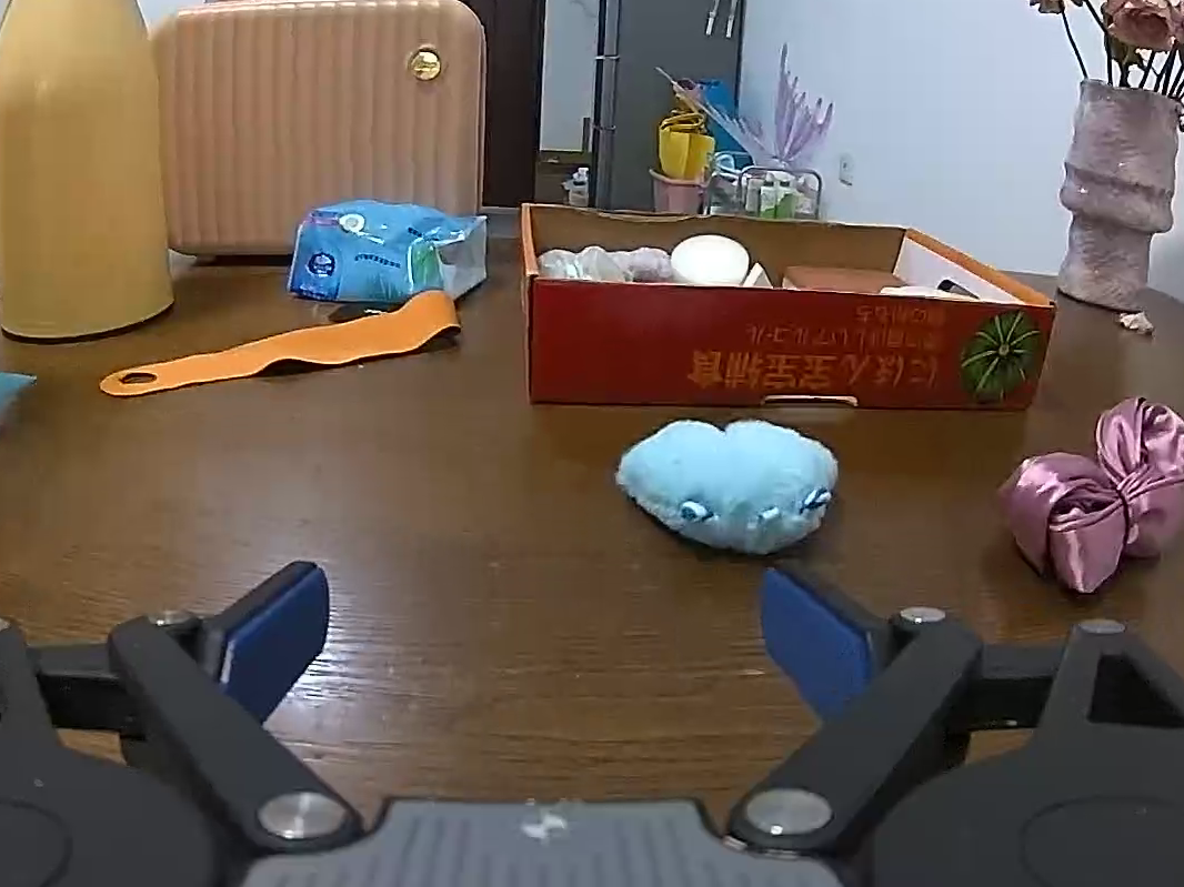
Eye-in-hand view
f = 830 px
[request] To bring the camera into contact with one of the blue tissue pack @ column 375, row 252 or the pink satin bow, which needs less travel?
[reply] The pink satin bow
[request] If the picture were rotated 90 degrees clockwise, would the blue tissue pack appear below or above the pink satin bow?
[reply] Above
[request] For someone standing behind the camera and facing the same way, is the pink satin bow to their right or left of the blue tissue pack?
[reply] Right
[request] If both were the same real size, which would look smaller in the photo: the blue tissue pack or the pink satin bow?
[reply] The blue tissue pack
